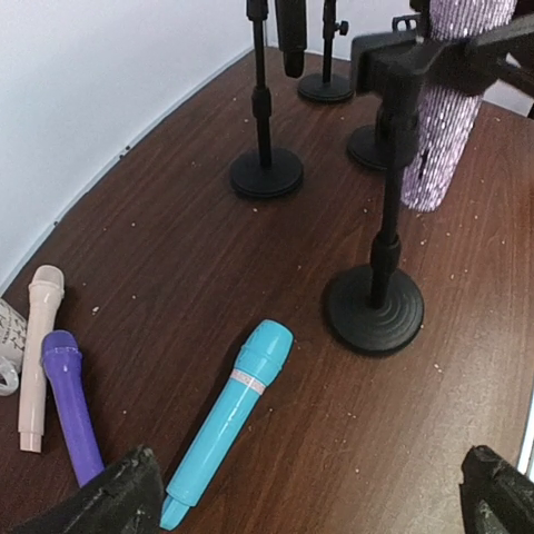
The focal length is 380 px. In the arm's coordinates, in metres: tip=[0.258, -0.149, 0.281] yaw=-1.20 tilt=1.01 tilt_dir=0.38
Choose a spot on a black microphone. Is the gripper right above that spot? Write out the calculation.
Black microphone: pixel (292, 52)
Spot straight below the gripper: (313, 489)
Error right in the image ~ -0.023 m
Error up in the image ~ 0.393 m
Image right, in the arm's axes = (cos(yaw), sin(yaw)) = (cos(-1.20), sin(-1.20)) = (0.362, -0.932)
Image up, in the arm's axes = (-sin(yaw), cos(yaw)) = (0.932, 0.362)
Move = error right * image right + error up * image up = -0.023 * (0.362, -0.932) + 0.393 * (0.932, 0.362) = (0.358, 0.164) m
Goal = tip + move = (0.258, -0.149) + (0.358, 0.164) = (0.616, 0.015) m
Distance to move = sqrt(0.358**2 + 0.164**2) = 0.394 m
Lined up (within 0.02 m)? 0.394 >= 0.02, so no
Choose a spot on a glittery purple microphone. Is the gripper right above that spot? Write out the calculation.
Glittery purple microphone: pixel (447, 111)
Spot straight below the gripper: (313, 489)
Error right in the image ~ 0.071 m
Error up in the image ~ 0.163 m
Image right, in the arm's axes = (cos(yaw), sin(yaw)) = (cos(-1.20), sin(-1.20)) = (0.362, -0.932)
Image up, in the arm's axes = (-sin(yaw), cos(yaw)) = (0.932, 0.362)
Move = error right * image right + error up * image up = 0.071 * (0.362, -0.932) + 0.163 * (0.932, 0.362) = (0.178, -0.007) m
Goal = tip + move = (0.258, -0.149) + (0.178, -0.007) = (0.436, -0.156) m
Distance to move = sqrt(0.178**2 + (-0.007)**2) = 0.178 m
Lined up (within 0.02 m)? 0.178 >= 0.02, so no
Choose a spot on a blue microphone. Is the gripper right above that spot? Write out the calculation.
Blue microphone: pixel (261, 358)
Spot straight below the gripper: (313, 489)
Error right in the image ~ -0.050 m
Error up in the image ~ 0.122 m
Image right, in the arm's axes = (cos(yaw), sin(yaw)) = (cos(-1.20), sin(-1.20)) = (0.362, -0.932)
Image up, in the arm's axes = (-sin(yaw), cos(yaw)) = (0.932, 0.362)
Move = error right * image right + error up * image up = -0.050 * (0.362, -0.932) + 0.122 * (0.932, 0.362) = (0.096, 0.091) m
Goal = tip + move = (0.258, -0.149) + (0.096, 0.091) = (0.354, -0.058) m
Distance to move = sqrt(0.096**2 + 0.091**2) = 0.132 m
Lined up (within 0.02 m)? 0.132 >= 0.02, so no
